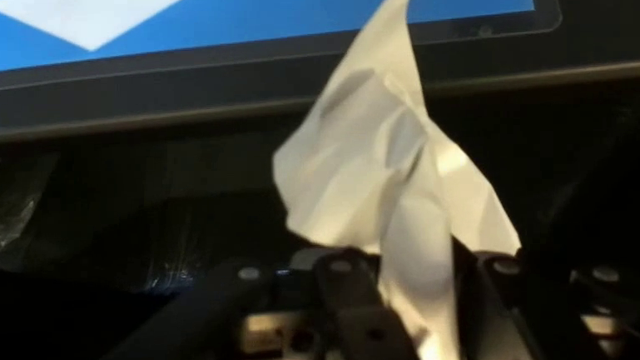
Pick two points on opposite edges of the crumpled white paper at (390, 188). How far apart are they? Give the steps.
Real size ≈ 4.9 cm
Edge pixels: (288, 227), (470, 159)
Apparent size = sqrt((470 - 288)^2 + (227 - 159)^2) = 194 px
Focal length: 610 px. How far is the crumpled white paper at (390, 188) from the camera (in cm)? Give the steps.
Depth = focal length * real size / apparent size = 610 * 4.9 / 194 = 15.4 cm
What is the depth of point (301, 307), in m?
0.12
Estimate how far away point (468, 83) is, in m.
0.18
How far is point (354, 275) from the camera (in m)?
0.12
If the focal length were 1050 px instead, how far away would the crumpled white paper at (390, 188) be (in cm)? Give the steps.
Depth = focal length * real size / apparent size = 1050 * 4.9 / 194 = 26.5 cm
